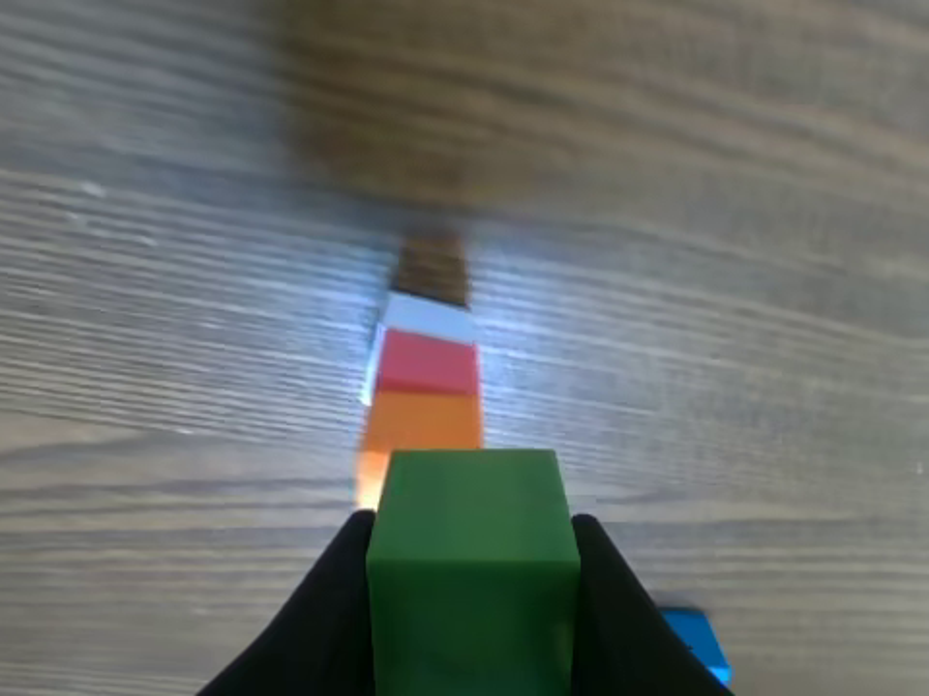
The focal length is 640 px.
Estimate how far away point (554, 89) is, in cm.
17.3
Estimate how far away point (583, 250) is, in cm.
19.2
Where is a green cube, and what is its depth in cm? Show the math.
Location: (475, 557)
Endpoints: (368, 573), (579, 573)
Size in pixels = 579 − 368 = 211 px
Physical size ≈ 2.8 cm
Depth = focal length × physical size / size in pixels = 640 × 2.8 / 211 = 8.5 cm
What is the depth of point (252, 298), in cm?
19.3
